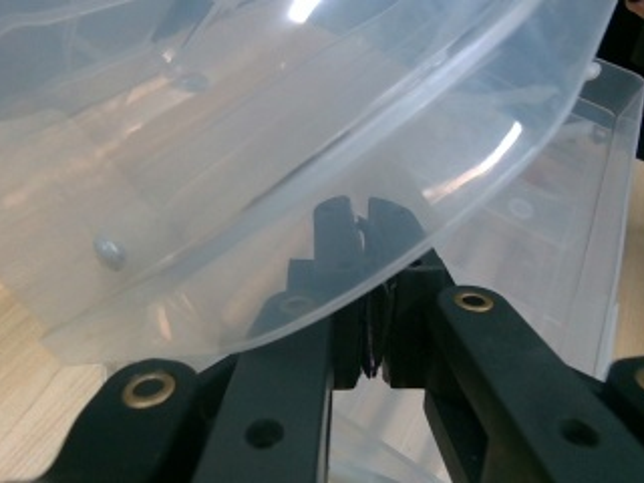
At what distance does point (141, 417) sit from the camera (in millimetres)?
55

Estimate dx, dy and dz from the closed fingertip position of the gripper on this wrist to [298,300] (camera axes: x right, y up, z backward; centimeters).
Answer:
(-1.0, -1.5, 3.1)

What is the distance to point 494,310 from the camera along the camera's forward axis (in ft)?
0.241

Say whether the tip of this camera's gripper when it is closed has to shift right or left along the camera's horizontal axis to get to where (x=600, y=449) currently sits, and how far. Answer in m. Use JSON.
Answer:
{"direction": "right", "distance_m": 0.025}

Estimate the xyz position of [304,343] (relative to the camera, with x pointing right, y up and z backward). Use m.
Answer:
(-0.003, -0.016, -0.069)

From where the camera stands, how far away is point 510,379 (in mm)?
58

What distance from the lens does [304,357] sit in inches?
2.57

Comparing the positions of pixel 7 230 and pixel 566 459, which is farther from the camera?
pixel 7 230

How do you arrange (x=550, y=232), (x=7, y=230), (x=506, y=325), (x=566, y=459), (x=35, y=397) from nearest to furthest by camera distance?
(x=566, y=459)
(x=506, y=325)
(x=35, y=397)
(x=7, y=230)
(x=550, y=232)

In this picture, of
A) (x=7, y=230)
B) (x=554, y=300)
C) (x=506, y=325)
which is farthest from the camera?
(x=554, y=300)

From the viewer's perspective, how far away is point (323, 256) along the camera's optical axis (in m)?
0.086

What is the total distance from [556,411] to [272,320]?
0.140ft

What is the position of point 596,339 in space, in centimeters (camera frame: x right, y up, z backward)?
(21.5, -7.7, -33.8)

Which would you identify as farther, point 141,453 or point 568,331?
point 568,331

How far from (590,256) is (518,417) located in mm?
400

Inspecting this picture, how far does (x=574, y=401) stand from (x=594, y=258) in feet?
1.296

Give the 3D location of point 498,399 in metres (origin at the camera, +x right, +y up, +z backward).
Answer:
(0.023, -0.020, -0.056)

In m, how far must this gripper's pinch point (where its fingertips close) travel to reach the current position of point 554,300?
0.308

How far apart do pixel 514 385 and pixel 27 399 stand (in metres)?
0.294

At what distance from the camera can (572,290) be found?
14.19 inches

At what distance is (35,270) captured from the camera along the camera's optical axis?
0.304 metres

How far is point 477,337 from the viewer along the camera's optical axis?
6.7cm

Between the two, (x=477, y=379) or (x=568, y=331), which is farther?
(x=568, y=331)

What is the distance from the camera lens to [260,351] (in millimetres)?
66

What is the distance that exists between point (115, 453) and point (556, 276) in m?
0.385

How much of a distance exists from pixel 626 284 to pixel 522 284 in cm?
11.0

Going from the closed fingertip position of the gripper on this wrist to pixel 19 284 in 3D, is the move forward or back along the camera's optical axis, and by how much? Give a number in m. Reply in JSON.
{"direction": "forward", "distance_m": 0.194}
